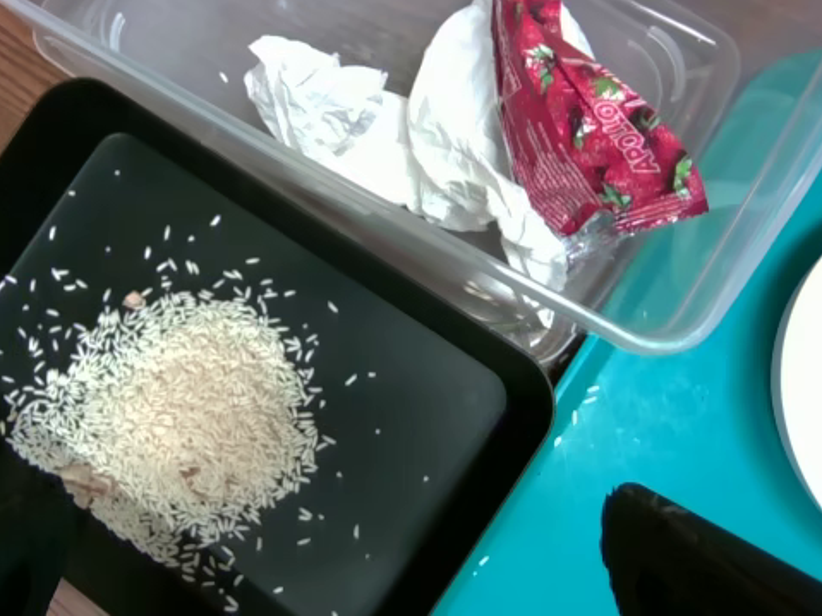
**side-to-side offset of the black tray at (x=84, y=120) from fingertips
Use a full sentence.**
The side-to-side move that centers the gripper on the black tray at (x=84, y=120) is 5in to the left.

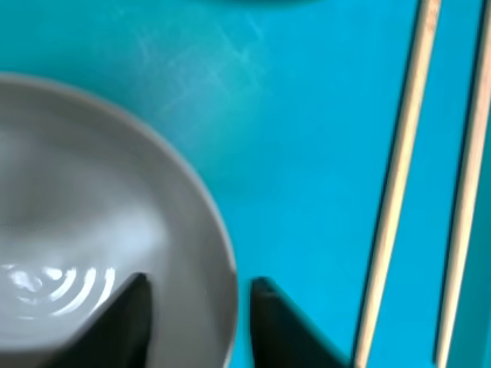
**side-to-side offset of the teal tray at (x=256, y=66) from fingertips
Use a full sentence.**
The side-to-side move that centers the gripper on the teal tray at (x=256, y=66) is 1in to the right.

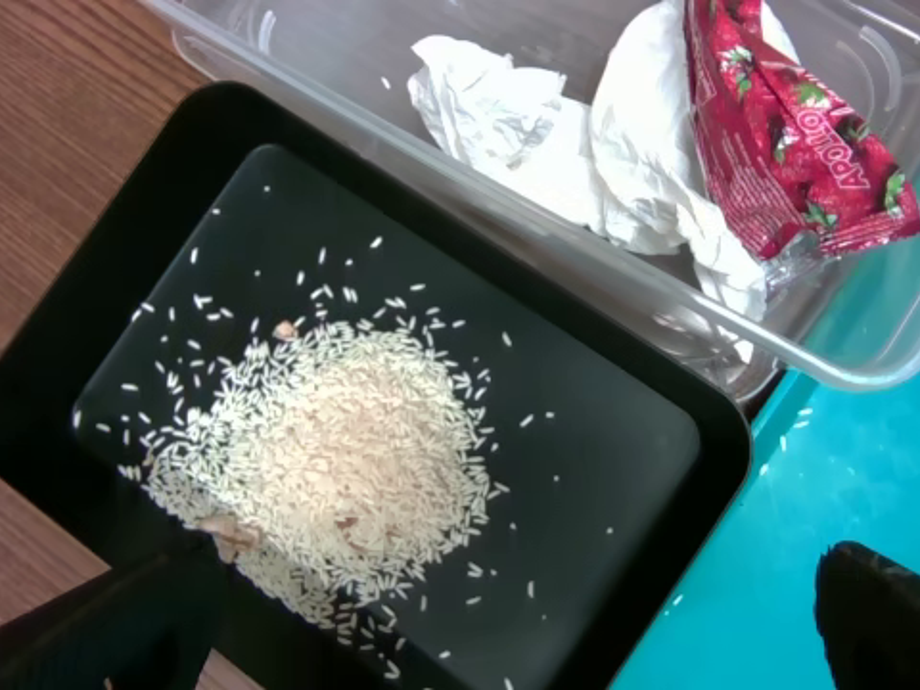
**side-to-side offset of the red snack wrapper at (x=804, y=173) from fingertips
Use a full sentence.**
The side-to-side move that centers the gripper on the red snack wrapper at (x=804, y=173) is 4in to the right.

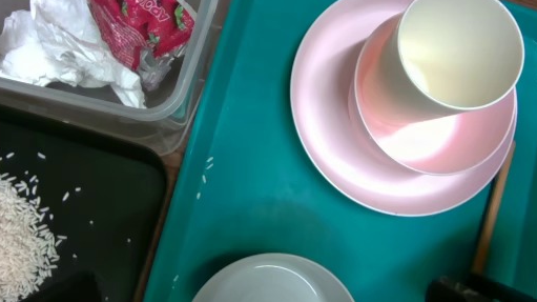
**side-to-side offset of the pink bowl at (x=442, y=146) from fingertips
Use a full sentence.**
The side-to-side move that centers the gripper on the pink bowl at (x=442, y=146) is 6in to the right.

